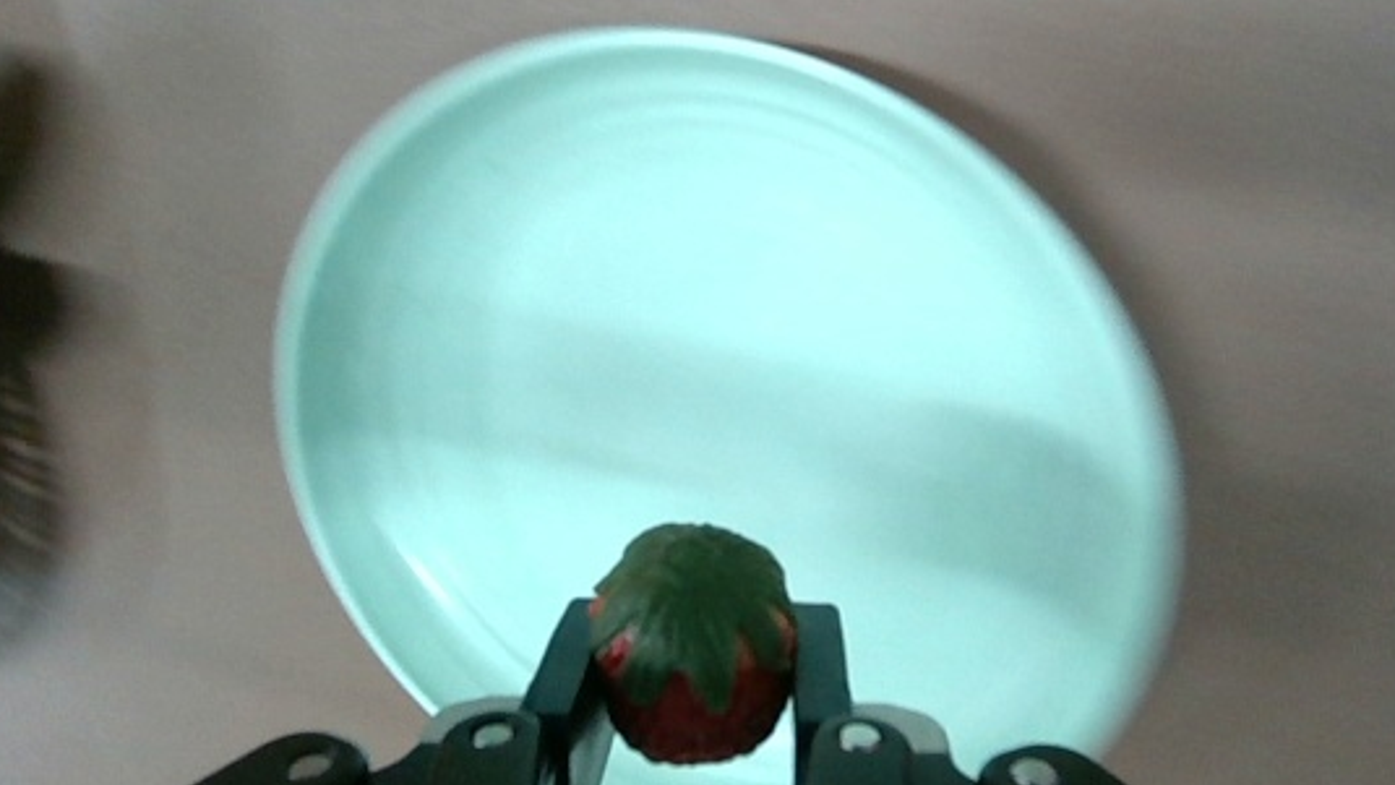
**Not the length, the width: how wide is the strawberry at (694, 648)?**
28mm

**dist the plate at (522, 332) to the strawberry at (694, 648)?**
123mm

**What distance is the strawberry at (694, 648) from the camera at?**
133mm

